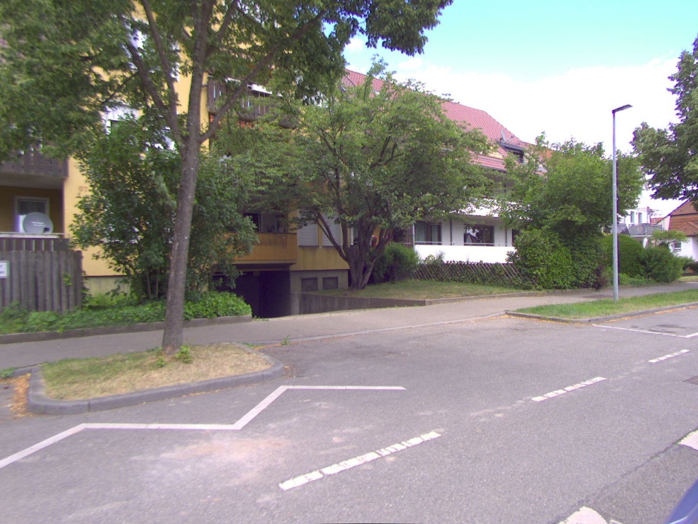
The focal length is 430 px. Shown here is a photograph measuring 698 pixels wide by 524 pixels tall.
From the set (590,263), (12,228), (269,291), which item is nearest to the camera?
(12,228)

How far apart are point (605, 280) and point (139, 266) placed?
58.5 ft

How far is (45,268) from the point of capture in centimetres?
862

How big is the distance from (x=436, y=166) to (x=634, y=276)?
14.9 m

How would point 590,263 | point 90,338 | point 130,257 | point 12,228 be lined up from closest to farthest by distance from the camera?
point 90,338 → point 130,257 → point 12,228 → point 590,263

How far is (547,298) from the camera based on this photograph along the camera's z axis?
14.5 m

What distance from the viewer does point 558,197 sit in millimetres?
17657

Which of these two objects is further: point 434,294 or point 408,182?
point 408,182

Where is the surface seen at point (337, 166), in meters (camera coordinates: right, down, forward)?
(-0.31, -2.60, 12.21)

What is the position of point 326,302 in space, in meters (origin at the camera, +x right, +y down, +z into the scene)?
(-0.78, 1.39, 15.57)

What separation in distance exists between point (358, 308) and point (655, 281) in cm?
1694

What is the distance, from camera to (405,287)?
15721 millimetres

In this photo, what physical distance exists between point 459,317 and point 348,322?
2.92 metres

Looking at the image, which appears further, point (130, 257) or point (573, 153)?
point (573, 153)

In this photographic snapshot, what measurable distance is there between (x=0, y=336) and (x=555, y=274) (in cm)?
1645

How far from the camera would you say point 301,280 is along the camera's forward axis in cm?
1822

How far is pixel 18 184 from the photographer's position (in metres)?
14.3

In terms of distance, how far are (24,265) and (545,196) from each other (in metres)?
16.6

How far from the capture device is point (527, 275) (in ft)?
54.2

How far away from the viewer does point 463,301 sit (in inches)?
520

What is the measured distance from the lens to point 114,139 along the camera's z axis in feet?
25.9

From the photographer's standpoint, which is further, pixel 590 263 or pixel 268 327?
pixel 590 263

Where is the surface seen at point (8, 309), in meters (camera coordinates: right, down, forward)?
(-6.09, 0.81, 8.08)
